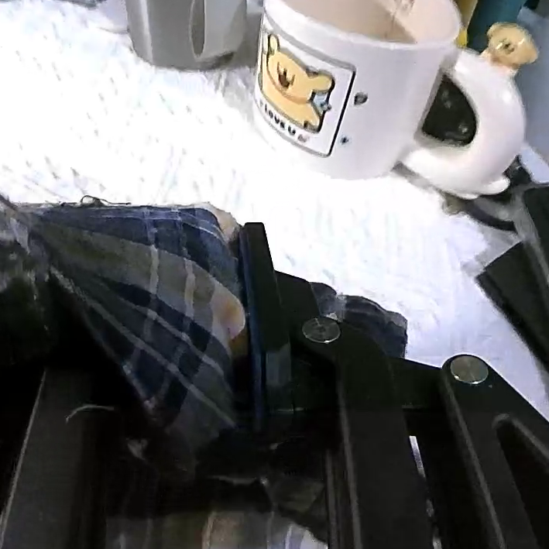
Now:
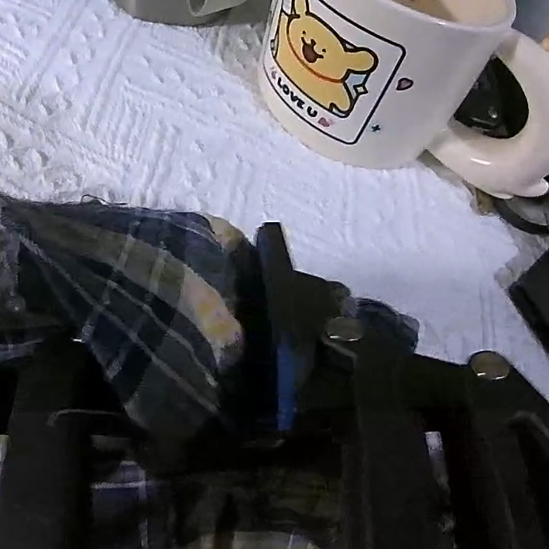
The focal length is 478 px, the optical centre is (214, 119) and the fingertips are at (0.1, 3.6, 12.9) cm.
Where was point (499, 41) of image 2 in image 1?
[441, 57]
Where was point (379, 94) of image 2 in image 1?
[340, 109]
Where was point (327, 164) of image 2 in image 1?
[309, 175]
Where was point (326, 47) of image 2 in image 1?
[294, 74]
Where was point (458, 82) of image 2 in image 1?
[412, 96]
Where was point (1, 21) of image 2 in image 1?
[40, 69]
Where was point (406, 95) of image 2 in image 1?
[364, 109]
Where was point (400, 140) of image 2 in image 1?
[370, 151]
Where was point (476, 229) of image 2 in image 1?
[445, 226]
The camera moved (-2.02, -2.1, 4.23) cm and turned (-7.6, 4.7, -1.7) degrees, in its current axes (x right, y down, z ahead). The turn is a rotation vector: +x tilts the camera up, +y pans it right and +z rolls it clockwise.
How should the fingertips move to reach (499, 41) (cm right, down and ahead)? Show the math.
Match in image 1: (441, 57)
Lens distortion: too large to triangulate
Depth ≈ 15.2 cm
Right of the camera ≈ 10.5 cm
Down from the camera ≈ -2.9 cm
From the fingertips = (right, down, depth) − fingertips = (10.5, -2.9, 15.2) − (0.1, 3.6, 12.9) = (10.4, -6.5, 2.3) cm
Between the fingers? no
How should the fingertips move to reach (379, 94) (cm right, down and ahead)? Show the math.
Match in image 1: (340, 109)
Lens distortion: small
With the camera's turn undone = (340, 109) rotated by (7.6, -4.7, 1.7) degrees = (301, 49)
Parallax in x = 301 − 379 = -78 px
Pixels from centre = 301 − 214 = 87 px
Depth = (focal length × move right − pixels from centre × move ahead) ÷ parallax = (478 × (-2.02) − 87 × 4.23) ÷ (-78) = (-965.56 − 368.01) ÷ (-78) = -1333.57 ÷ (-78) = 17.1 cm
Right of the camera ≈ 6.2 cm
Down from the camera ≈ -0.9 cm
From the fingertips = (right, down, depth) − fingertips = (6.2, -0.9, 17.1) − (0.1, 3.6, 12.9) = (6.1, -4.5, 4.2) cm
Between the fingers? no
